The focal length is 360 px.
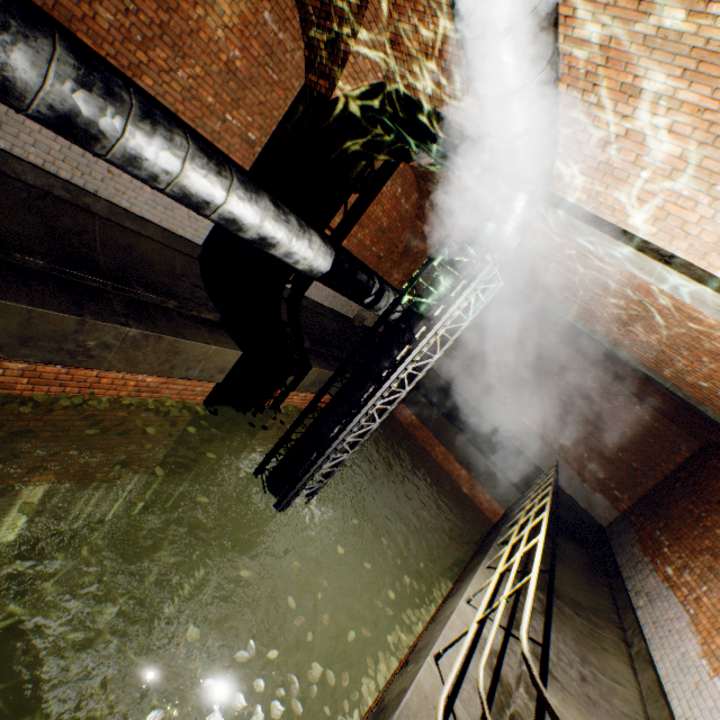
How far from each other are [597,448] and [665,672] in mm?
8191

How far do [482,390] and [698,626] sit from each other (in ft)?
30.6

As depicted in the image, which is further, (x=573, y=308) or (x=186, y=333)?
(x=573, y=308)

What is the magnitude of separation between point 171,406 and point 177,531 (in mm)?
3840

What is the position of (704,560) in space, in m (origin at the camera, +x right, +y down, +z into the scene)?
(5.78, 3.36, 6.03)

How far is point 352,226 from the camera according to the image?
891 cm

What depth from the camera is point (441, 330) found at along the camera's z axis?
460 centimetres

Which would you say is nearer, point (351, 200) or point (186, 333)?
point (186, 333)

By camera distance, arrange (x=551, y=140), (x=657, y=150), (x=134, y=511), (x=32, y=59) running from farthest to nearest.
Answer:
(x=134, y=511), (x=551, y=140), (x=657, y=150), (x=32, y=59)

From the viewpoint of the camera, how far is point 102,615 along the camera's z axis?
20.2 ft

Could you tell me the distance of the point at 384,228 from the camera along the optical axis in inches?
382

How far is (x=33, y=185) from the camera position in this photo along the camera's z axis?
468 centimetres

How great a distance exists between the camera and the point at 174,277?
6.07 meters

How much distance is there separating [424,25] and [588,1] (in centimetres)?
198

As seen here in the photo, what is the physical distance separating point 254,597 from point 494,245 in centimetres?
895

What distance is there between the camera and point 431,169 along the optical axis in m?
7.12

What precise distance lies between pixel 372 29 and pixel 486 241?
3.01m

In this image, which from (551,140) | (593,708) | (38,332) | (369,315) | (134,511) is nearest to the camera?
(551,140)

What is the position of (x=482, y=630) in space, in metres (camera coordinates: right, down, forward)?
(1.44, 3.19, 4.24)

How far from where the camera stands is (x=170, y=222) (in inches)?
242

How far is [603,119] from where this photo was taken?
3.20 metres

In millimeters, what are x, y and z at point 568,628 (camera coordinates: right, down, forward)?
(3134, 4029, 5406)
